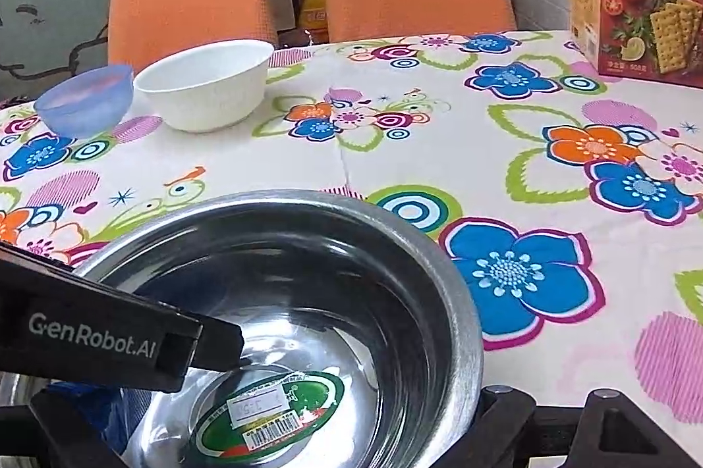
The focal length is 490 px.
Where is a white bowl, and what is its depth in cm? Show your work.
Location: (207, 87)
Endpoints: (149, 102), (266, 73)
Size in the image = √((266 − 149)² + (102 − 73)²) = 121 px
Physical size ≈ 9.0 cm
Distance from the camera = focal length × physical size / size in the image = 490 × 9.0 / 121 = 36.4 cm
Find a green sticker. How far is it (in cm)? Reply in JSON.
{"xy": [313, 393], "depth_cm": 14.7}
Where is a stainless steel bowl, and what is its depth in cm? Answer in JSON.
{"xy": [335, 286], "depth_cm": 15.9}
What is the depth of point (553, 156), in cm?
27.5
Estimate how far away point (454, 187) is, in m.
0.266
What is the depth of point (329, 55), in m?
0.486
